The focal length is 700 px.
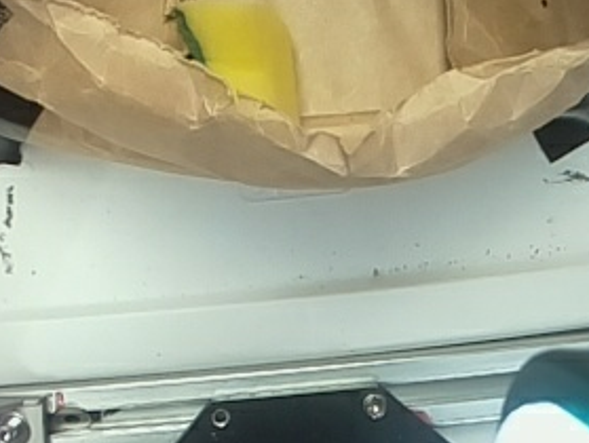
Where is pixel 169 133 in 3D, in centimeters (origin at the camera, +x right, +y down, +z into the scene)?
(-3.0, -2.1, 16.8)

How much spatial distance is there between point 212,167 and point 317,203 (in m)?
0.115

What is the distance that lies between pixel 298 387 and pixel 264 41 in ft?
0.445

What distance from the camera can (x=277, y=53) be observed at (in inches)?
10.04

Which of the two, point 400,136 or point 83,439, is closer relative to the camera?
point 400,136

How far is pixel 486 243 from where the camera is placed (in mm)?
290

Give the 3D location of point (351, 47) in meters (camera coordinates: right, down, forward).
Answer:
(0.024, -0.071, 0.285)

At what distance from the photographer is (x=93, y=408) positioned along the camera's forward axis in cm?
27.7

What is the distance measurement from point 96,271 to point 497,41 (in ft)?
0.615

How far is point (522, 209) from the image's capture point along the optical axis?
0.292m

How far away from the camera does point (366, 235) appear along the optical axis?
287 mm

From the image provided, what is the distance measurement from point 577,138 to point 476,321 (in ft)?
0.277

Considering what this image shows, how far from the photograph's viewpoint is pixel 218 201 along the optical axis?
28.2 cm

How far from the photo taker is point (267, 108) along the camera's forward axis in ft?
0.524

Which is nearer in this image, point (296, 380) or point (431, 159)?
point (431, 159)

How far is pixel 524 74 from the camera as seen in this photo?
171mm

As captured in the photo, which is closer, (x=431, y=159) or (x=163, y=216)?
(x=431, y=159)

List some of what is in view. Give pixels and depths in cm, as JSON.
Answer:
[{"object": "white board", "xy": [311, 264], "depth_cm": 28.4}]
